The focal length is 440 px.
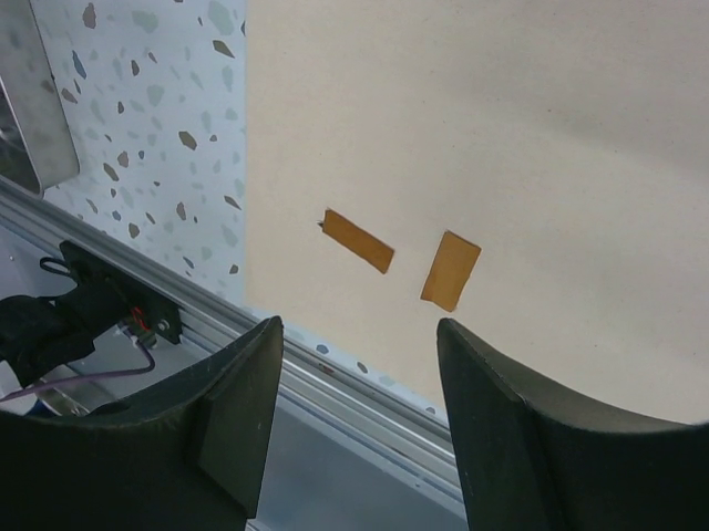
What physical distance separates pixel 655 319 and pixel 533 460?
0.21 m

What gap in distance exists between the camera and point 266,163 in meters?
0.31

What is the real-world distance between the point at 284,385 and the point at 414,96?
13.67 inches

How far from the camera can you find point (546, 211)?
0.23 meters

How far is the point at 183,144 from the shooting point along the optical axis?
13.80 inches

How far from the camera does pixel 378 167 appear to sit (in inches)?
10.59

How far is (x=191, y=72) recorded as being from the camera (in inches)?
12.07

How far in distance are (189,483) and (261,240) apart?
1.001ft

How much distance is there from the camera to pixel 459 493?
42.0 centimetres

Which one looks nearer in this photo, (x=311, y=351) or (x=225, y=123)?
(x=225, y=123)

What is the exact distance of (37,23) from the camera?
1.197ft

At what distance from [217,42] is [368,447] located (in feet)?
1.28

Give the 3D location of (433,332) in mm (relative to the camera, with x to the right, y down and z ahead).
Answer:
(52, 44, 321)

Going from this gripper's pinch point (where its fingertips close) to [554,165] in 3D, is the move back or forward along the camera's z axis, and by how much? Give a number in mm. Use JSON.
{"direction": "forward", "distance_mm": 67}

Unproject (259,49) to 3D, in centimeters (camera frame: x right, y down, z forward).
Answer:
(-6.4, -13.8, 26.6)

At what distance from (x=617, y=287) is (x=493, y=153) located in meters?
0.10

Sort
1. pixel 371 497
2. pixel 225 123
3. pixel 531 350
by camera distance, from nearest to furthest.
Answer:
1. pixel 531 350
2. pixel 225 123
3. pixel 371 497

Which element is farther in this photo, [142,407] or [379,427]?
[379,427]

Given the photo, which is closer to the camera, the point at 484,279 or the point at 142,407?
the point at 142,407

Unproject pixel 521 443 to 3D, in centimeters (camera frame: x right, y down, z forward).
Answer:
(2.5, 2.8, 7.0)

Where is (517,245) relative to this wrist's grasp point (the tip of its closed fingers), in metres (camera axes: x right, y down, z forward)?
(0.090, -0.034, 0.101)

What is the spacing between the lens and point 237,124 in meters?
0.31

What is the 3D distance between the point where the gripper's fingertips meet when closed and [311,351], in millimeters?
280

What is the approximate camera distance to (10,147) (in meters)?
0.42

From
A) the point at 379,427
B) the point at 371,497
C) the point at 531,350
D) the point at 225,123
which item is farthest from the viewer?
the point at 371,497

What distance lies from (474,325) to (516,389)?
221mm

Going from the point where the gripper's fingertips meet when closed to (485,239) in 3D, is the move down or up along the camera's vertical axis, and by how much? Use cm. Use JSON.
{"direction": "up", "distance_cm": 3.7}
